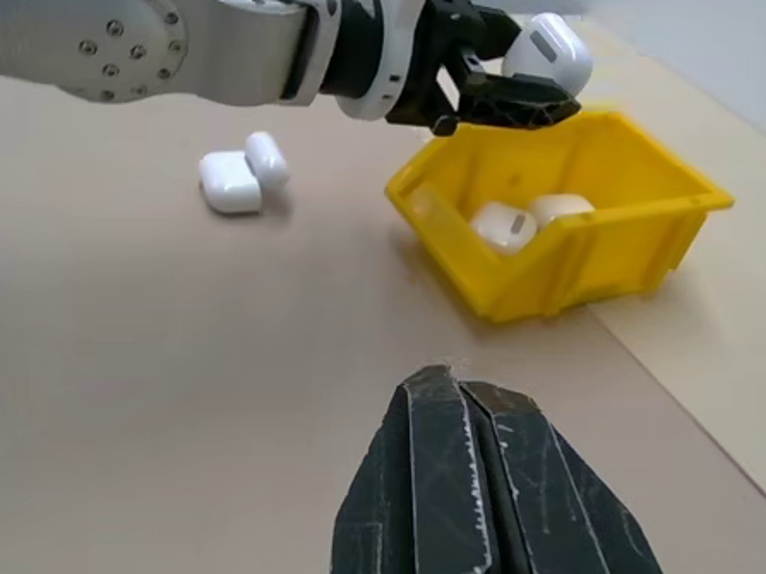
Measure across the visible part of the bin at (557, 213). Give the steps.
Real size ≈ 18.6 cm
Endpoints: (415, 233), (725, 191)
Apparent size = sqrt((725 - 415)^2 + (233 - 191)^2) = 313 px
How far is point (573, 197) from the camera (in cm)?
44.7
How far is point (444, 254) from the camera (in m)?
0.376
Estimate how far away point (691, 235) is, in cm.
39.0
